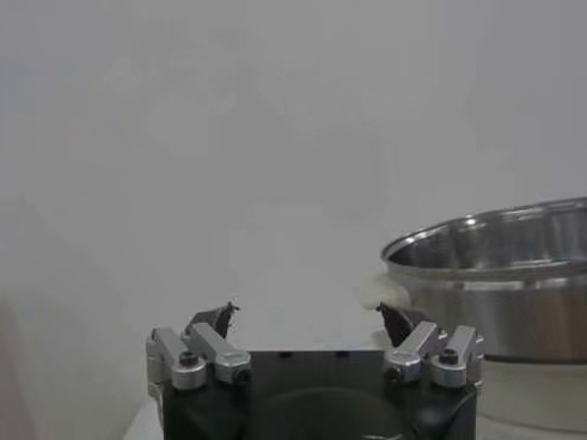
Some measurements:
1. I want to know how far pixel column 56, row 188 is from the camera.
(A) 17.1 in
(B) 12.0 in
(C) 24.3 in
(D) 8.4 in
C
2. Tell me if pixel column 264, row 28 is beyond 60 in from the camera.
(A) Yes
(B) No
B
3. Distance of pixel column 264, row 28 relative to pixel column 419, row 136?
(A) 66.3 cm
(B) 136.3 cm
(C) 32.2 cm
C
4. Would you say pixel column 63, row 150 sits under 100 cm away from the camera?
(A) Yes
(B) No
A
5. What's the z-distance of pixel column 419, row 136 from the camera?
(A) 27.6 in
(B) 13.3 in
A
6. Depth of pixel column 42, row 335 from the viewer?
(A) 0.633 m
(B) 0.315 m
A
